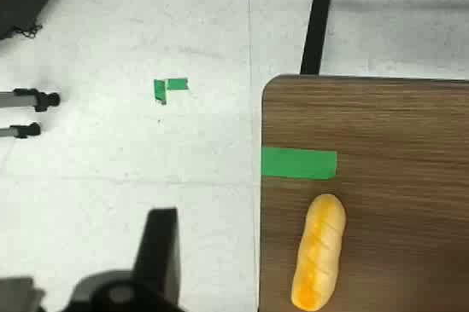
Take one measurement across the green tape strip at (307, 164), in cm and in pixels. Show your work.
Physical span: about 6.1 cm
Endpoints: (261, 161), (336, 166)
Span in the image = sqrt((336 - 261)^2 + (166 - 161)^2) = 75 px
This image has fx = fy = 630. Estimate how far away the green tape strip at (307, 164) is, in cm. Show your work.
Distance from the camera = focal length * physical span / span in the image = 630 * 6.1 / 75 = 51.2 cm
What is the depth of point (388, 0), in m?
1.12
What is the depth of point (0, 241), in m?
1.47
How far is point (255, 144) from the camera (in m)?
1.26
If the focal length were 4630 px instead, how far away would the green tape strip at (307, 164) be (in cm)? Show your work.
Distance from the camera = focal length * physical span / span in the image = 4630 * 6.1 / 75 = 376.6 cm
